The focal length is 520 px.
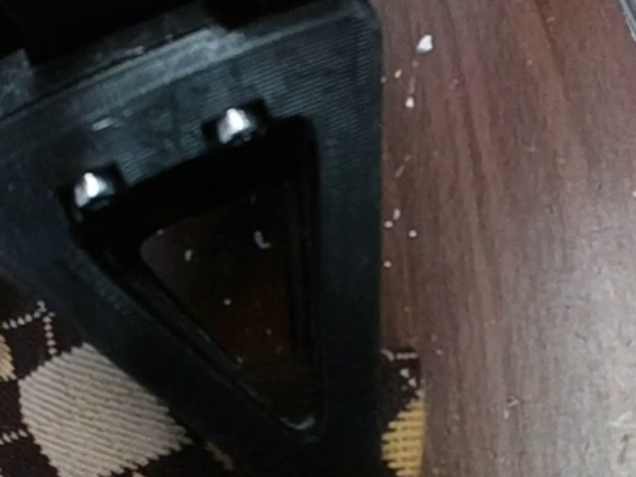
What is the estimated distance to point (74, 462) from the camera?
0.352 ft

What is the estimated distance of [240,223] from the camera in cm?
14.0

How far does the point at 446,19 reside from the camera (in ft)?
0.509

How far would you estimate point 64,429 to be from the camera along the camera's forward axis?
0.362 feet

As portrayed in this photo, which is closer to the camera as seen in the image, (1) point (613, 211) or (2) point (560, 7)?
(1) point (613, 211)

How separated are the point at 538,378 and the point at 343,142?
0.066 m

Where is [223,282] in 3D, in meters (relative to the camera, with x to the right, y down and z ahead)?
(-0.024, 0.011, 0.133)

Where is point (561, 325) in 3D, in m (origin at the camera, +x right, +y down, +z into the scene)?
(0.052, 0.018, 0.103)

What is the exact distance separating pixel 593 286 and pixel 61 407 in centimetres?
12.7

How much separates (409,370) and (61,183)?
0.064m

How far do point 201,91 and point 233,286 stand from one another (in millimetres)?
75

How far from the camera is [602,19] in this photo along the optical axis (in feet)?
0.453

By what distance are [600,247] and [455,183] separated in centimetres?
3.9

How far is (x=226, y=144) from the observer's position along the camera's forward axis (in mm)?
67

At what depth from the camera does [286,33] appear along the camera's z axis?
6.4cm

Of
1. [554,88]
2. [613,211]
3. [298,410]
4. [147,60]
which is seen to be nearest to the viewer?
[147,60]

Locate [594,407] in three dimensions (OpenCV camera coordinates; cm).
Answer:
(5.6, 3.4, 9.3)

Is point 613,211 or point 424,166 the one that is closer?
point 613,211

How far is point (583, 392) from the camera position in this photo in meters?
0.095

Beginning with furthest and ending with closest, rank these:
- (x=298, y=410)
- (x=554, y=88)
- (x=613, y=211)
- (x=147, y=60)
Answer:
(x=554, y=88), (x=613, y=211), (x=298, y=410), (x=147, y=60)

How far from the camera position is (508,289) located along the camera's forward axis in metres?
0.110

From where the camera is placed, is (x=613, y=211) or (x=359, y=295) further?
(x=613, y=211)
